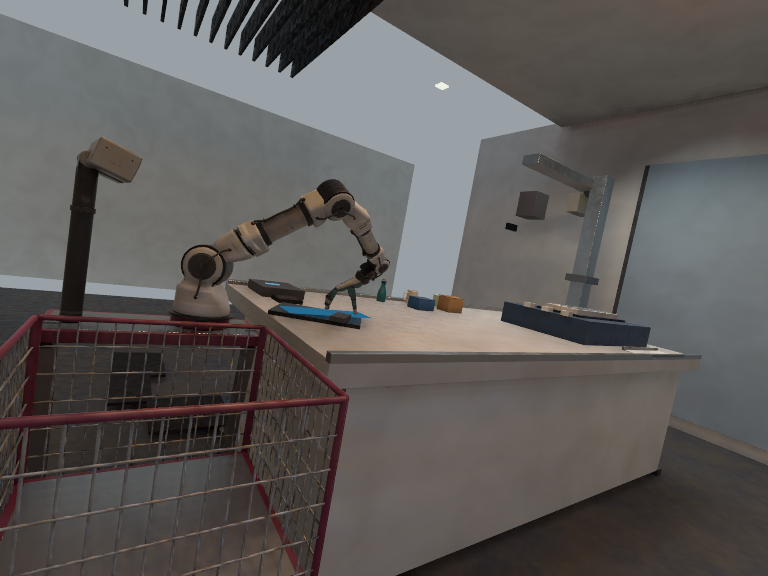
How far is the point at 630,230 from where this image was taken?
4255 millimetres

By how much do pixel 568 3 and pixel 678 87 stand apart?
170.5 centimetres

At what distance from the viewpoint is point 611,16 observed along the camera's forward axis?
2.92 m

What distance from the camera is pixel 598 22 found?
3010 mm

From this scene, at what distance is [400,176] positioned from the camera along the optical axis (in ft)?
27.85

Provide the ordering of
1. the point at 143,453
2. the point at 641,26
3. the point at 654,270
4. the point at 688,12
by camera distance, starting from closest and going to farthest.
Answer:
the point at 143,453 → the point at 688,12 → the point at 641,26 → the point at 654,270

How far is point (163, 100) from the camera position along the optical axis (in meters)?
5.90

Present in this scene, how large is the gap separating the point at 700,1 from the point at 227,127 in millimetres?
6220

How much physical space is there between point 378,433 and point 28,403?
87.6 centimetres

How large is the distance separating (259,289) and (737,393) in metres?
4.14

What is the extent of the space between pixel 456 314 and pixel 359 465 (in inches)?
60.55

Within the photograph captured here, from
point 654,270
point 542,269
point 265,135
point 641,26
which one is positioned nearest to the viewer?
point 641,26

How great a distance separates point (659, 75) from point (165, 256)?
6.91 meters

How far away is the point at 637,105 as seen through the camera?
4.17 m

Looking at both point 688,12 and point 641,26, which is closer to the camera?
point 688,12

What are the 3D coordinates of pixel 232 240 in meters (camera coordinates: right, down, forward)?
(-0.433, -0.136, 1.083)

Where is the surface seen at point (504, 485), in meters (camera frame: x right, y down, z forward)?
(0.521, 0.854, 1.640)

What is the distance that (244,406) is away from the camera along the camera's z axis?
0.57 m

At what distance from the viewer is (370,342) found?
129.4 centimetres

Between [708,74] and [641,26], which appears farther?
[708,74]

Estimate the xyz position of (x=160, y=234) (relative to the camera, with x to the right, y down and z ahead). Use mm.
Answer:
(-3636, -870, 6171)

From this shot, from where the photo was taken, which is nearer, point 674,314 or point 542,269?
point 674,314

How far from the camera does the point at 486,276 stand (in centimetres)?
589.0
